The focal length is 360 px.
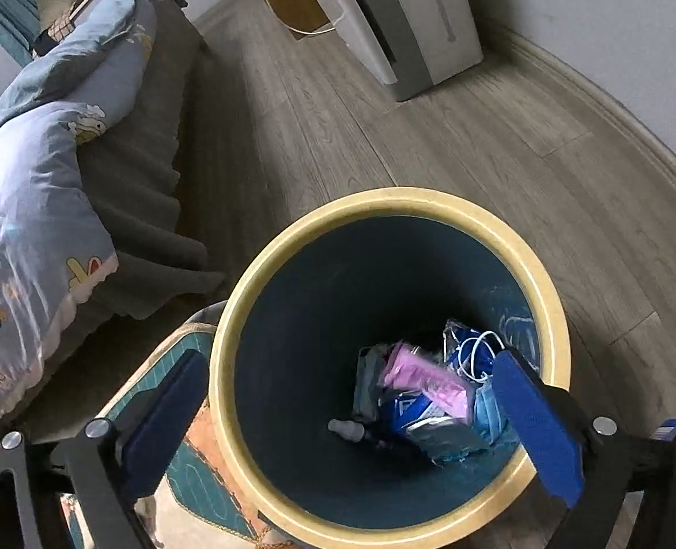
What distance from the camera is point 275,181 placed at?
759 millimetres

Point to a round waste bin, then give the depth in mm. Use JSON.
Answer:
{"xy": [550, 334], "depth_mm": 170}

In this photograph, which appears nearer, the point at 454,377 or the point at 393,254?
the point at 393,254

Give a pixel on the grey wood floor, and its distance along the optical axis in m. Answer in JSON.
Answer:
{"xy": [471, 132], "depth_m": 0.572}

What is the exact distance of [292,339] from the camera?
0.332 metres

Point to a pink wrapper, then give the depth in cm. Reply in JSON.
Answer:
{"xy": [428, 377], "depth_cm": 34.9}

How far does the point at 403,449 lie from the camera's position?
35.7cm

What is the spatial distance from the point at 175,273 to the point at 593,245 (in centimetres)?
66.7

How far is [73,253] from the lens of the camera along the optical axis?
0.368 m

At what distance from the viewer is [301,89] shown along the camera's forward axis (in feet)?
2.902

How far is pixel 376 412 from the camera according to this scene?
39.4 centimetres

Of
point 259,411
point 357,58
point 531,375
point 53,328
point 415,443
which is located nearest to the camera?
point 531,375

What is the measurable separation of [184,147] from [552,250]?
44.23 inches

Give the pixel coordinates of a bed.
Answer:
(26,201)

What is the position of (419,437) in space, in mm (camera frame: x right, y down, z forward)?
(83, 172, 337)

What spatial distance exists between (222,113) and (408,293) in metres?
0.994

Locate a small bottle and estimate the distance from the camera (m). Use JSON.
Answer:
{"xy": [348, 430], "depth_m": 0.357}

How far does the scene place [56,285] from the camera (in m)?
0.391

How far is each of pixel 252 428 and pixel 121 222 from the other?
1.378ft

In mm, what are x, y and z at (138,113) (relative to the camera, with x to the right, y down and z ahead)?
(-485, -380, 690)

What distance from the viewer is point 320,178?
695 mm

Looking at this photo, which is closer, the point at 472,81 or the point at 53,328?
the point at 53,328
